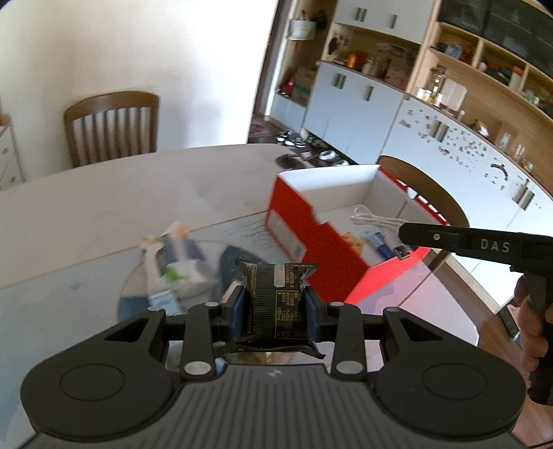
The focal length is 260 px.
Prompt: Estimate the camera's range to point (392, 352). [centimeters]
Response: 7cm

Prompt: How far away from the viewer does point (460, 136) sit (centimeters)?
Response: 143cm

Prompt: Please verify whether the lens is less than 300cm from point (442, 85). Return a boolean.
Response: true

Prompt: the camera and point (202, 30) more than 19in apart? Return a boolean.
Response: true

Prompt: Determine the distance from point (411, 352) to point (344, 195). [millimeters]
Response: 504mm

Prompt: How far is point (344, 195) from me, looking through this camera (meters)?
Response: 0.54m

